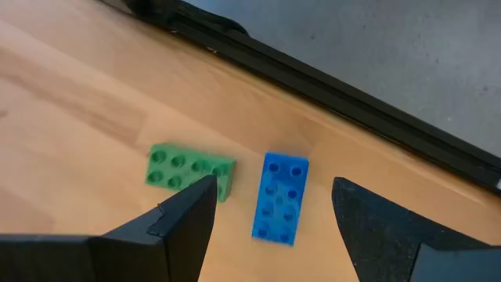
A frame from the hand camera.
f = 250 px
If the robot grabbed the loose blue block at column 279, row 197 when it meant to grab the loose green block at column 190, row 169, did it err to the left or right?
Answer:
Right
If a robot that mixes up left and right were told to grab the one on the left in this view, which of the loose green block at column 190, row 169 or the loose blue block at column 279, row 197 would it grab?
Answer:
The loose blue block
